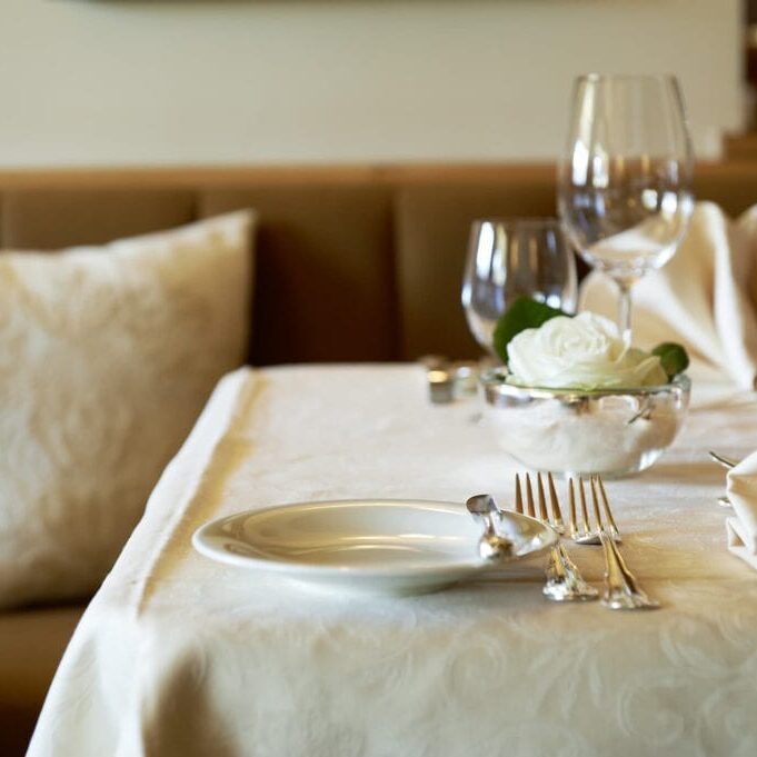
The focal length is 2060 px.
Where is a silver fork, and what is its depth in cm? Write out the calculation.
Position in the image: (614, 561)
Edge pixels: (579, 478), (634, 609)
Size in pixels = sqrt((634 - 579)^2 + (609 - 478)^2) = 142 px
Physical size ≈ 6.6 cm
Distance = focal length * physical size / size in pixels = 2060 * 6.6 / 142 = 95.7 cm
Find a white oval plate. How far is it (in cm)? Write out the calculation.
Position in the image: (366, 543)
Edge pixels: (192, 543), (553, 543)
Size in pixels = 553 - 192 = 361 px
Physical size ≈ 17.5 cm
Distance = focal length * physical size / size in pixels = 2060 * 17.5 / 361 = 99.9 cm
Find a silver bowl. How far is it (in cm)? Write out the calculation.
Position in the image: (585, 425)
Edge pixels: (485, 422), (678, 427)
Size in pixels = sqrt((678 - 485)^2 + (427 - 422)^2) = 193 px
Physical size ≈ 11.0 cm
Distance = focal length * physical size / size in pixels = 2060 * 11.0 / 193 = 117.4 cm
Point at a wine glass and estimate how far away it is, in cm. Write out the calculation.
Position in the image: (626, 176)
Edge pixels: (624, 340), (628, 76)
Size in pixels = sqrt((628 - 624)^2 + (340 - 76)^2) = 264 px
Physical size ≈ 17.5 cm
Distance = focal length * physical size / size in pixels = 2060 * 17.5 / 264 = 136.6 cm
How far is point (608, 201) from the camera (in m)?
1.364
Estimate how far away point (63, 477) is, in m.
1.895
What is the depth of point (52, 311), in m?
1.940
